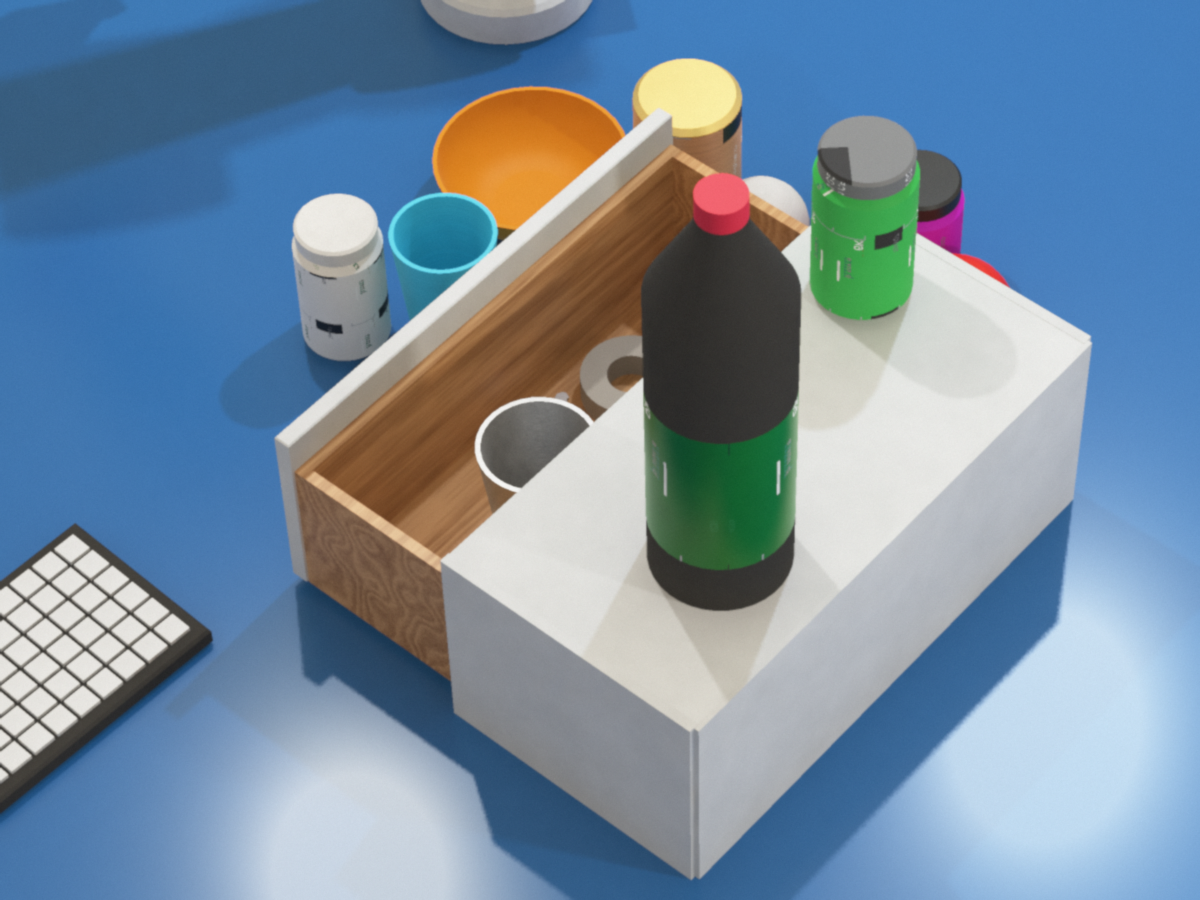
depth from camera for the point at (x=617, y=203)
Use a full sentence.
Looking through the camera, the point at (x=617, y=203) is about 2.47 m away.

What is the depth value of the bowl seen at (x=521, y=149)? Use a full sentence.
The camera is separated from the bowl seen at (x=521, y=149) by 2.66 m.

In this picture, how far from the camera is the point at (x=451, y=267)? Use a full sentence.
Seen from the camera, the point at (x=451, y=267) lies at a depth of 2.55 m.

